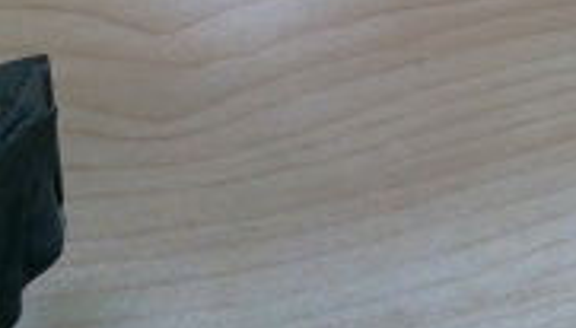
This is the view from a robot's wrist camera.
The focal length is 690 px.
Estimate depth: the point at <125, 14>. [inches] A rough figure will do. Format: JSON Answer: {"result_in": 6}
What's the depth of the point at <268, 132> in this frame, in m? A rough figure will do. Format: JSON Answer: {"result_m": 0.14}
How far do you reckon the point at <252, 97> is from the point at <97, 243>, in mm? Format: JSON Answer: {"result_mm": 46}
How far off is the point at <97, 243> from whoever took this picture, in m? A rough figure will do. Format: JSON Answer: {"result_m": 0.12}
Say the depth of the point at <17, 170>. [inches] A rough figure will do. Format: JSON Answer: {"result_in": 3}
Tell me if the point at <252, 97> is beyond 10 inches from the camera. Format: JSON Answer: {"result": false}
